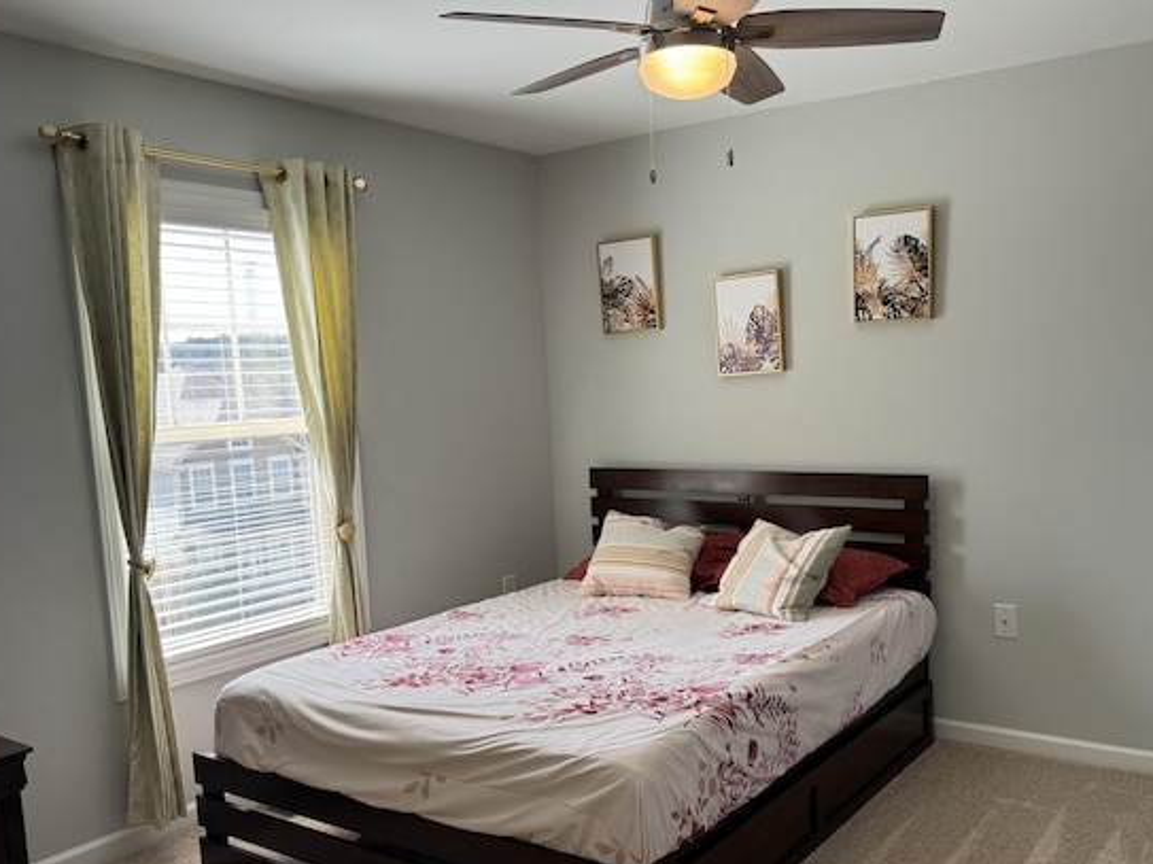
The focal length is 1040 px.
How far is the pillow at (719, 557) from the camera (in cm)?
407.8
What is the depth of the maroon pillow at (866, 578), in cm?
373.4
